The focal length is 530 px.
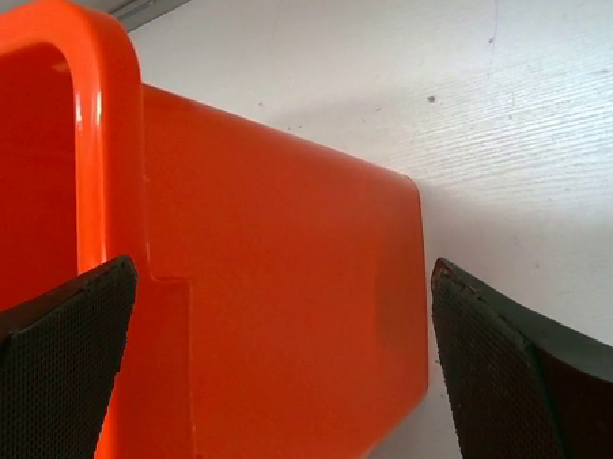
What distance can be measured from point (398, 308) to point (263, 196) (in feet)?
0.676

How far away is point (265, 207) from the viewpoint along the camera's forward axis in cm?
28.4

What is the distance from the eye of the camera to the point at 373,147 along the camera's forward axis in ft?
1.774

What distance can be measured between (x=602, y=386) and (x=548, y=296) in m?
0.422

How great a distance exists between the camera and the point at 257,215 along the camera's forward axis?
274 mm

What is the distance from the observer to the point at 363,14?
54.6 cm

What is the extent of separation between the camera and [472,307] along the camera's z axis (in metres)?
0.113

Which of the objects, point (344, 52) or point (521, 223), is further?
point (344, 52)

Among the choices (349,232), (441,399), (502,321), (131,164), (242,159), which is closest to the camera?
(502,321)

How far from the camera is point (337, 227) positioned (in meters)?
0.355

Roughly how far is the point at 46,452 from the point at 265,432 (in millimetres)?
170

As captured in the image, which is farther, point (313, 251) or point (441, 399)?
point (441, 399)

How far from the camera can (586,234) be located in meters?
0.435

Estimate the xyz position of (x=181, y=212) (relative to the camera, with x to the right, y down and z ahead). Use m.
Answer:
(-0.052, -0.007, 0.222)

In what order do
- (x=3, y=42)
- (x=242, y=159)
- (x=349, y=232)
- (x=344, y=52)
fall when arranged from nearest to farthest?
(x=3, y=42)
(x=242, y=159)
(x=349, y=232)
(x=344, y=52)

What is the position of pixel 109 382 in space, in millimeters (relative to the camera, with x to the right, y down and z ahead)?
(-48, 37, 130)

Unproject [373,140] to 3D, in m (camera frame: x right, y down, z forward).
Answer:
(0.068, -0.091, 0.541)

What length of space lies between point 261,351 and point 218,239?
0.061 meters

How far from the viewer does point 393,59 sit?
528mm

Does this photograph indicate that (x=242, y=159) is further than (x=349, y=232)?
No

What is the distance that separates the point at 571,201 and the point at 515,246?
0.059 meters

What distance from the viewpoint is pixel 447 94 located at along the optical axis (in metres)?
0.498

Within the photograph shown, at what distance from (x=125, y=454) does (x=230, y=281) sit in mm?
85
